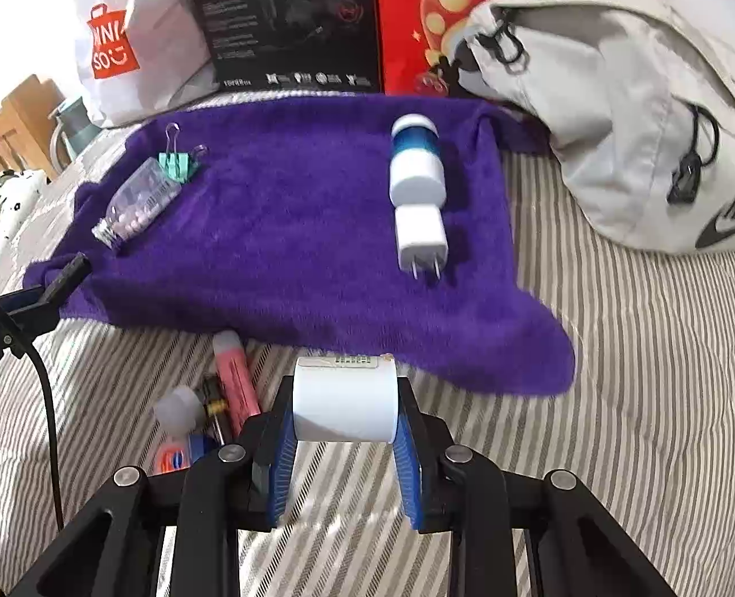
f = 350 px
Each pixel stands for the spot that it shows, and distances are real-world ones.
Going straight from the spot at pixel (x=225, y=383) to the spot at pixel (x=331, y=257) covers 3.8 inches.
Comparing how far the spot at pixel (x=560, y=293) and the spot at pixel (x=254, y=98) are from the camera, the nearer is the spot at pixel (x=560, y=293).
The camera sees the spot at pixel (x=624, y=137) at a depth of 6.0 inches.
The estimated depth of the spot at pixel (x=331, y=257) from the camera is 8.4 inches.
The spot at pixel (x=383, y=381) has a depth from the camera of 4.0 inches.
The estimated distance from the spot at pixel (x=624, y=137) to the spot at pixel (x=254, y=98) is 14.9 inches.
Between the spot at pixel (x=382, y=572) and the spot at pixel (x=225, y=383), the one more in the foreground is the spot at pixel (x=382, y=572).
